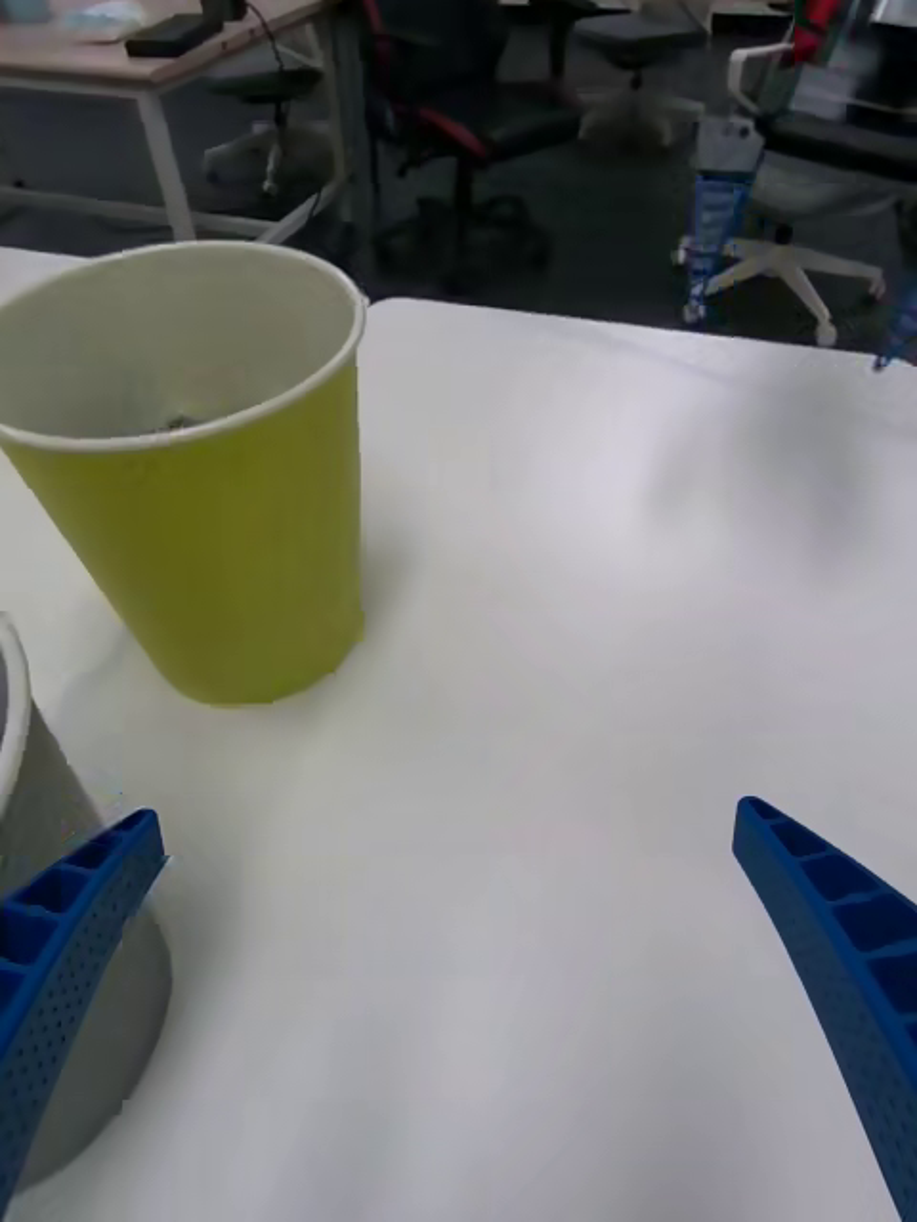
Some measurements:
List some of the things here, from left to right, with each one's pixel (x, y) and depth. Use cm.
- gray cup: [44, 812], 24.8 cm
- white desk: [48, 58], 180.5 cm
- black electronic device: [174, 37], 180.6 cm
- yellow-green paper cup: [184, 415], 51.0 cm
- black electronic device: [234, 10], 193.0 cm
- white office chair: [276, 81], 240.8 cm
- black office chair: [432, 86], 229.4 cm
- white desk: [463, 925], 40.3 cm

